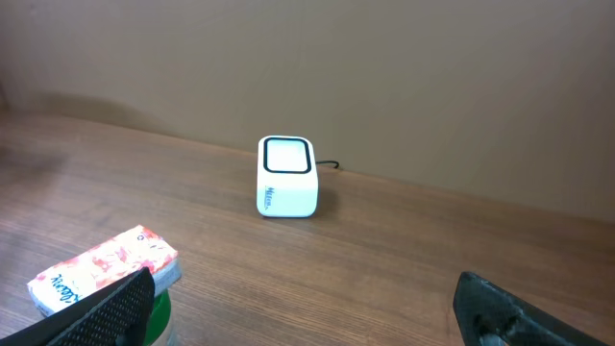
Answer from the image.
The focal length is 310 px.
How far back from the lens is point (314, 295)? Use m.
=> Roughly 0.340 m.
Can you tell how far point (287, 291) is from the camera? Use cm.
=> The camera is 34.0 cm from point (287, 291).
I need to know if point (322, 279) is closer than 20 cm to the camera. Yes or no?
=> No
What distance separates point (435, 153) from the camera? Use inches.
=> Roughly 22.9 in from the viewpoint.
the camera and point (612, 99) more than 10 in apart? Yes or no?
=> Yes
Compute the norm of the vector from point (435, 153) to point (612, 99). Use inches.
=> About 10.3 in, straight-line.
